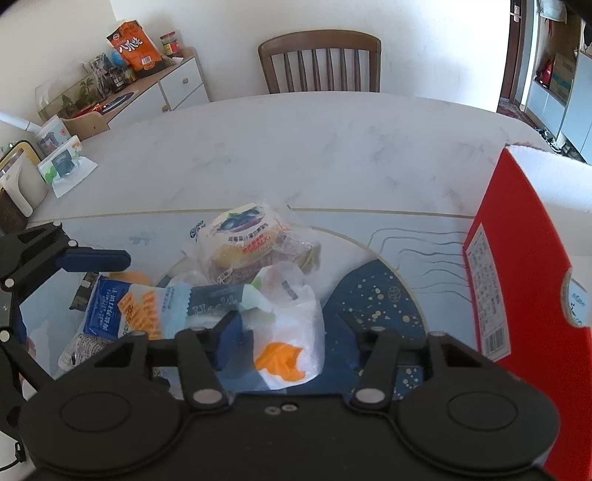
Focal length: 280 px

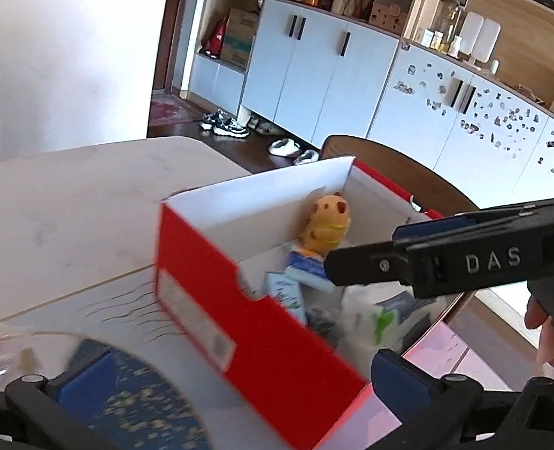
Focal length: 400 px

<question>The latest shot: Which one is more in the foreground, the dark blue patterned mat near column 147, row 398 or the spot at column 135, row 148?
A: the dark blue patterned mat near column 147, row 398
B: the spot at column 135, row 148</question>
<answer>A: the dark blue patterned mat near column 147, row 398</answer>
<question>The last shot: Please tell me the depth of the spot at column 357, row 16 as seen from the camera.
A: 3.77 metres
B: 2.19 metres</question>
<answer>B: 2.19 metres</answer>
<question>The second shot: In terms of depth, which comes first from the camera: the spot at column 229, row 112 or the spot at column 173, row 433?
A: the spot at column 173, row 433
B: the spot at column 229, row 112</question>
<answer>A: the spot at column 173, row 433</answer>
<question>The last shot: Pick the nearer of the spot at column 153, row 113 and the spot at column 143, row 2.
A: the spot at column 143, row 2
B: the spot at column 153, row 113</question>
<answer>A: the spot at column 143, row 2</answer>
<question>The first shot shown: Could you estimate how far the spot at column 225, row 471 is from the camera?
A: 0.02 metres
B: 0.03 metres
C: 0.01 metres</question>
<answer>B: 0.03 metres</answer>
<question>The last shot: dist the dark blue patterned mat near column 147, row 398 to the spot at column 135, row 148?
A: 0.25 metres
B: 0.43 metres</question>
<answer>B: 0.43 metres</answer>
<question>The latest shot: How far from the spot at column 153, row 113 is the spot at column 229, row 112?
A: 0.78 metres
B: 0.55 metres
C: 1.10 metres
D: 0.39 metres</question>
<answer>B: 0.55 metres</answer>
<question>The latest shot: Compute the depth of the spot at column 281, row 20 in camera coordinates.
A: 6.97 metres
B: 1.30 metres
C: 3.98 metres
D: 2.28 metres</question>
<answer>D: 2.28 metres</answer>
